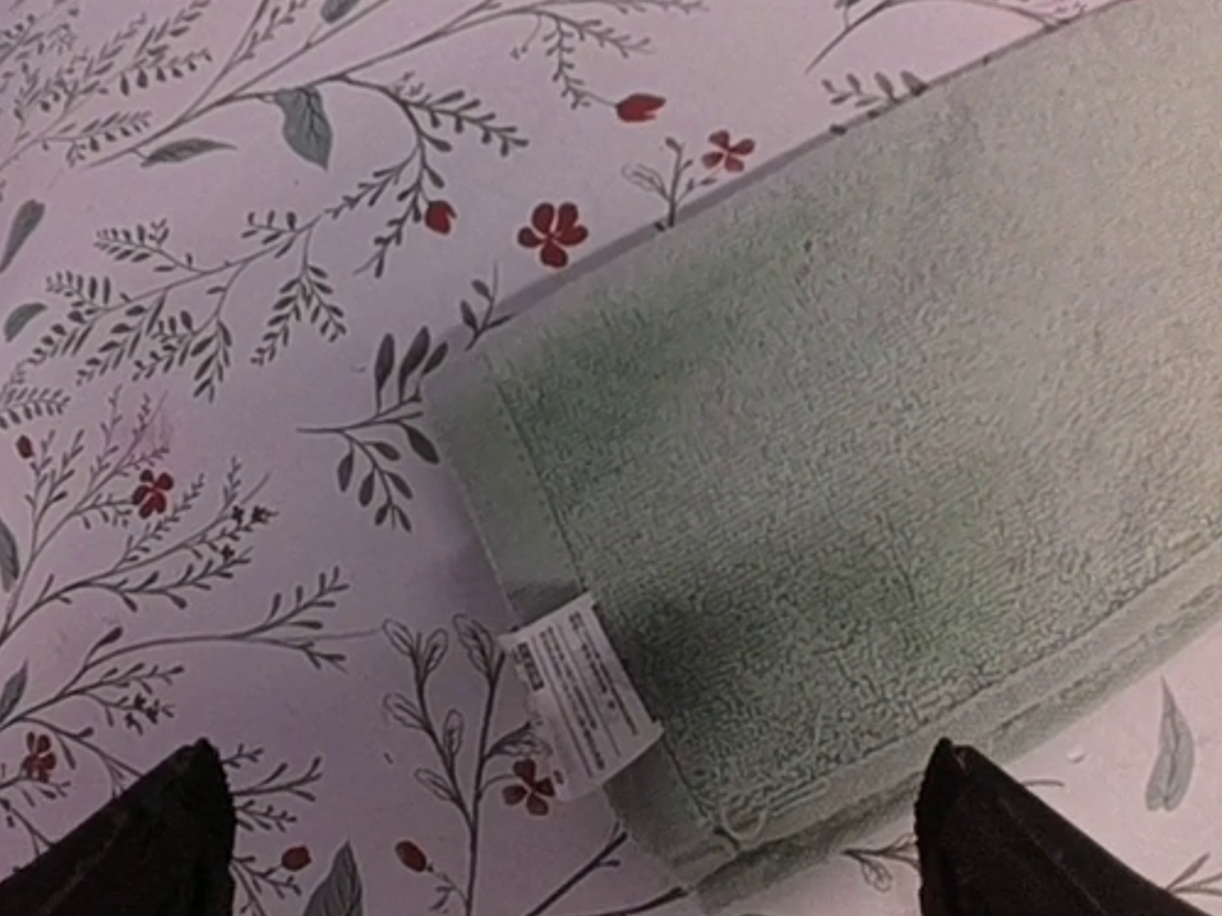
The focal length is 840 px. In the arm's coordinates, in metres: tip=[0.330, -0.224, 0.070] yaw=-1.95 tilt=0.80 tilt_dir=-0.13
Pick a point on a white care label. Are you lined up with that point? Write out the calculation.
White care label: pixel (588, 711)
Where the gripper would land, going straight down: (647, 755)
Offset right in the image ~ -0.009 m
Offset up in the image ~ 0.009 m
Image right, in the arm's axes = (cos(yaw), sin(yaw)) = (cos(-1.95), sin(-1.95)) = (-0.370, -0.929)
Image up, in the arm's axes = (-sin(yaw), cos(yaw)) = (0.929, -0.370)
Move = offset right * image right + offset up * image up = -0.009 * (-0.370, -0.929) + 0.009 * (0.929, -0.370) = (0.012, 0.005) m
Goal = tip + move = (0.330, -0.224) + (0.012, 0.005) = (0.342, -0.219) m
Distance to move = sqrt(0.012**2 + 0.005**2) = 0.013 m
Lined up (within 0.02 m)? 0.013 < 0.02, so yes
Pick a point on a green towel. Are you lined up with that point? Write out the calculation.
Green towel: pixel (899, 454)
Where the gripper would land, going straight down: (647, 755)
Offset right in the image ~ 0.050 m
Offset up in the image ~ 0.056 m
Image right, in the arm's axes = (cos(yaw), sin(yaw)) = (cos(-1.95), sin(-1.95)) = (-0.370, -0.929)
Image up, in the arm's axes = (-sin(yaw), cos(yaw)) = (0.929, -0.370)
Move = offset right * image right + offset up * image up = 0.050 * (-0.370, -0.929) + 0.056 * (0.929, -0.370) = (0.034, -0.067) m
Goal = tip + move = (0.330, -0.224) + (0.034, -0.067) = (0.364, -0.291) m
Distance to move = sqrt(0.034**2 + (-0.067)**2) = 0.075 m
Lined up (within 0.02 m)? 0.075 >= 0.02, so no
